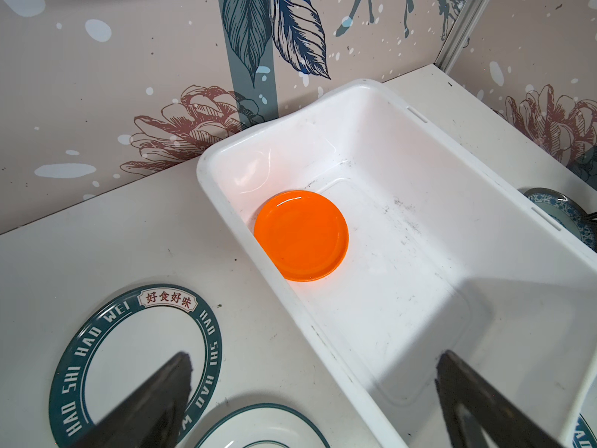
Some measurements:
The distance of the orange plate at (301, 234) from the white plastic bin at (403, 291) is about 7.1 in.
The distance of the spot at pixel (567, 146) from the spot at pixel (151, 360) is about 37.3 in.
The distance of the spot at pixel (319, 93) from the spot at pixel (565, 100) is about 22.7 in.
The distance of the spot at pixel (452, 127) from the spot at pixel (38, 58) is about 28.5 in.
